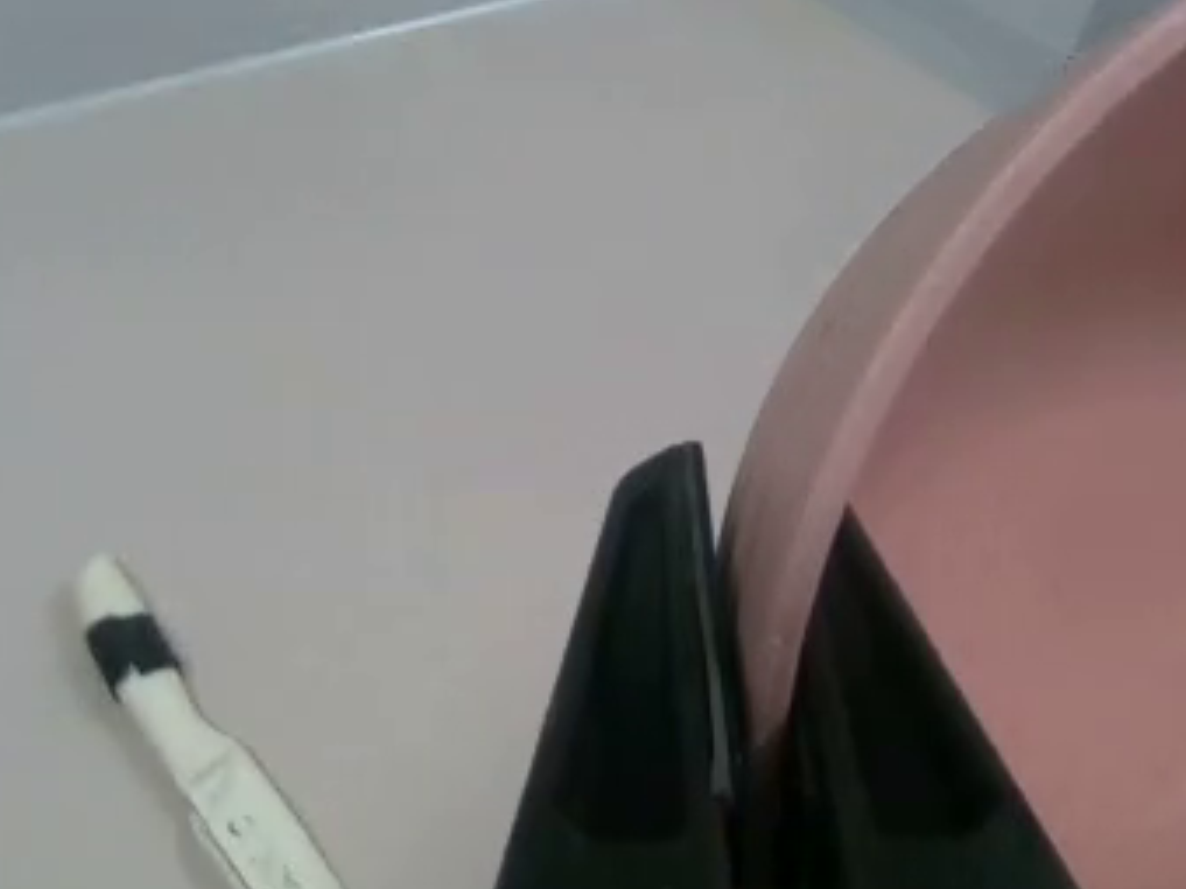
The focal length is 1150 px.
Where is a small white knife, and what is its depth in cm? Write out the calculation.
Pixel: (239, 824)
Endpoints: (202, 839), (277, 788)
Apparent size = sqrt((277 - 202)^2 + (839 - 788)^2) = 91 px
Physical size ≈ 2.7 cm
Depth = focal length * physical size / apparent size = 1150 * 2.7 / 91 = 34.1 cm
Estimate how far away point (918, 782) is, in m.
0.079
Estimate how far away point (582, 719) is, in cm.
8.3
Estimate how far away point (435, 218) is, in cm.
59.4
